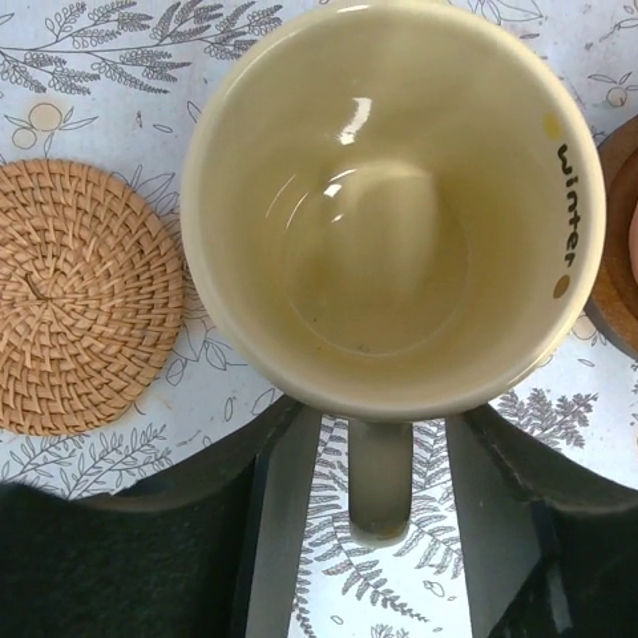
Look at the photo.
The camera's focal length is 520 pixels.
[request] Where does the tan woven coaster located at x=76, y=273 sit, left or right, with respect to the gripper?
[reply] left
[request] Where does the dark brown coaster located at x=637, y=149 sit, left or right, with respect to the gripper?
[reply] right
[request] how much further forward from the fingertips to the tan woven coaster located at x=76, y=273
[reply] 5 centimeters
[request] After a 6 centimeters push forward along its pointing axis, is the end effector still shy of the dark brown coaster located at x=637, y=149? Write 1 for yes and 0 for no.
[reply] 1
